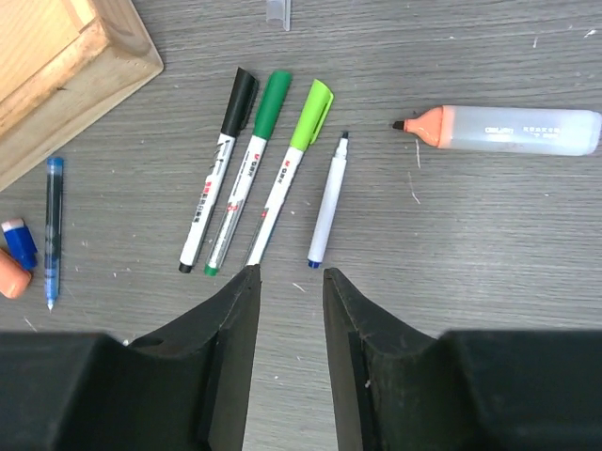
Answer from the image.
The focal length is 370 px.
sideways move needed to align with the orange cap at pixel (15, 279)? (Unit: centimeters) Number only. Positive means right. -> -21.7
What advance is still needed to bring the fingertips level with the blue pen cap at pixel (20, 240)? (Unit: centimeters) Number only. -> 9.4
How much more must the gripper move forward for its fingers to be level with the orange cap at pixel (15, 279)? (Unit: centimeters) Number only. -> 7.1
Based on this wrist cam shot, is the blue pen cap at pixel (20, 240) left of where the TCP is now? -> Yes
